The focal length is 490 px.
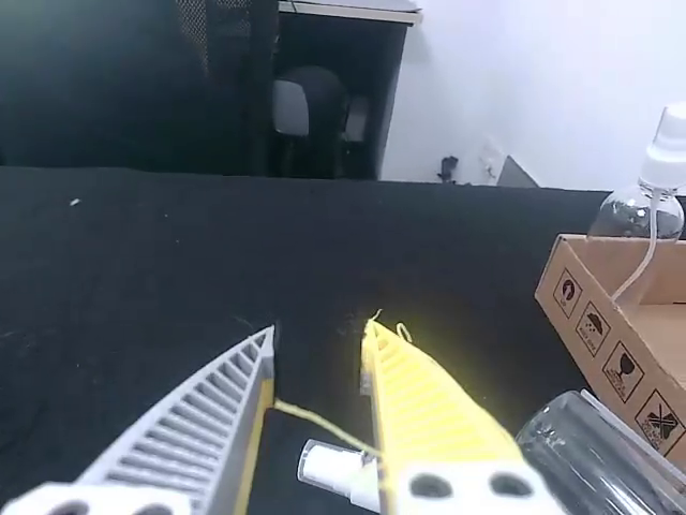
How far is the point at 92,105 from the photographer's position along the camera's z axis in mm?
667

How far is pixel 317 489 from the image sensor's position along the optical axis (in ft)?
0.864

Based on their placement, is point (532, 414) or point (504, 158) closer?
point (532, 414)

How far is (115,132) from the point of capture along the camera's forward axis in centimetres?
69.3

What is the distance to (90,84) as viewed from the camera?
651mm

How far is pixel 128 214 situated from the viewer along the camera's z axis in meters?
0.473

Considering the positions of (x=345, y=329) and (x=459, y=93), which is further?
(x=459, y=93)

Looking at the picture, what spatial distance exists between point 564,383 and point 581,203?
0.965ft

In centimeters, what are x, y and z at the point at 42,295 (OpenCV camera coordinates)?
(-21.9, 3.1, 37.1)

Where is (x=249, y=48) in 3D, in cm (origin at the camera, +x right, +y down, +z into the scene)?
(-11.3, -27.8, 66.5)

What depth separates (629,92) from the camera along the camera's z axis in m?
0.962

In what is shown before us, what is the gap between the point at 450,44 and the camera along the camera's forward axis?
1.521 meters

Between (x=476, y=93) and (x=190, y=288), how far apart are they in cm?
144.0

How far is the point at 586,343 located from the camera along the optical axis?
0.338 m

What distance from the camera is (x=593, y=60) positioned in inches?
41.34

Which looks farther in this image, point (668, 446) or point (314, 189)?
point (314, 189)

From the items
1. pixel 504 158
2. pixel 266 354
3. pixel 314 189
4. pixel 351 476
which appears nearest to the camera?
pixel 266 354

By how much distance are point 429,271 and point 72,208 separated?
344mm

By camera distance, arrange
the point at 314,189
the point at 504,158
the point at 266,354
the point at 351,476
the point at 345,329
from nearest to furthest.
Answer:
1. the point at 266,354
2. the point at 351,476
3. the point at 345,329
4. the point at 314,189
5. the point at 504,158

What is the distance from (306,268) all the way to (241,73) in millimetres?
383

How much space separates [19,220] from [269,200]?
0.231 m

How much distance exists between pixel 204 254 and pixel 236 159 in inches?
13.99

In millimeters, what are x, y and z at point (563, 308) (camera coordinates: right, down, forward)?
(173, 41, 368)
